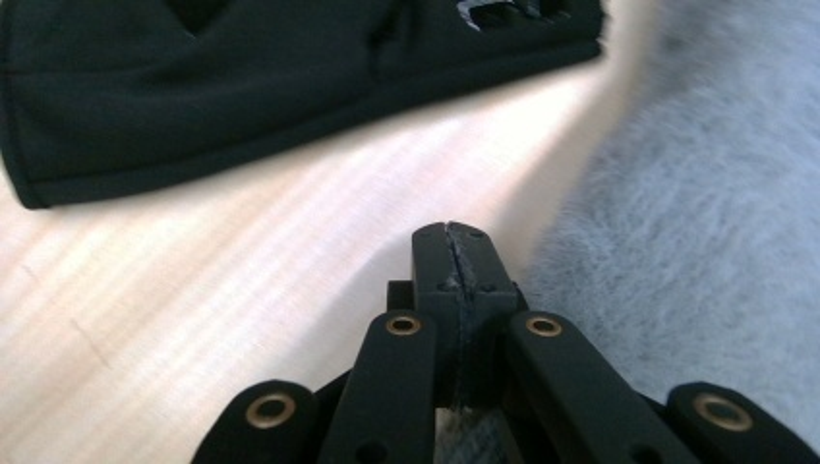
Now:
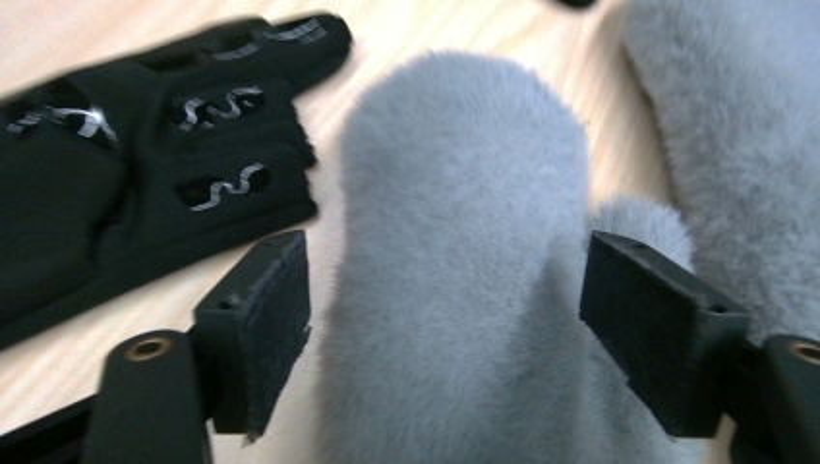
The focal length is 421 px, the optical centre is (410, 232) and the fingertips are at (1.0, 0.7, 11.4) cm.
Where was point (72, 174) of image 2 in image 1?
out of view
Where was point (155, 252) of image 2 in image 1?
[434, 71]
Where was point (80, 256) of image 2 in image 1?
[360, 67]
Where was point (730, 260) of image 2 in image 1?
out of view
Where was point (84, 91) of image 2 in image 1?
out of view
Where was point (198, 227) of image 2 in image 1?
[481, 50]
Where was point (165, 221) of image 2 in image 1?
[447, 39]
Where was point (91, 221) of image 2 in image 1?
[368, 32]
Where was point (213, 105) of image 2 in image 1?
out of view
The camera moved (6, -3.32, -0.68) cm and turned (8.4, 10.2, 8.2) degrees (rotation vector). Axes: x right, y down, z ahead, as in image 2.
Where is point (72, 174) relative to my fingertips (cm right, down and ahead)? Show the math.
Match in image 1: out of view, so can't triangulate
Depth ≈ 13.6 cm
Right of the camera = (x - centre x) * depth / focal length = (72 - 410) * 13.6 / 421 = -10.9 cm
Down from the camera = (y - centre y) * depth / focal length = (174 - 232) * 13.6 / 421 = -1.9 cm
From the fingertips = (right, down, depth) - fingertips = (-10.9, -1.9, 13.6) - (1.0, 0.7, 11.4) = (-11.9, -2.6, 2.2) cm
Between the fingers? no
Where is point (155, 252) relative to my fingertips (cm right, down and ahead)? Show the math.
Match in image 1: (434, 71)
Lens distortion: small
Corrected for the turn = (434, 71) rotated by (-8.4, -10.2, -8.2) degrees = (341, 141)
Shift in x = 341 - 155 = 186 px
Pixels from centre = 341 - 410 = -69 px
Depth = (focal length * move right - pixels from centre * move ahead) / shift = (421 * 6 - (-69) * (-0.68)) / 186 = (2526 - 46.92) / 186 = 2479.08 / 186 = 13.3 cm
Right of the camera = (x - centre x) * depth / focal length = (155 - 410) * 13.3 / 421 = -8.1 cm
Down from the camera = (y - centre y) * depth / focal length = (252 - 232) * 13.3 / 421 = 0.6 cm
From the fingertips = (right, down, depth) - fingertips = (-8.1, 0.6, 13.3) - (1.0, 0.7, 11.4) = (-9.1, -0.1, 1.9) cm
Between the fingers? no
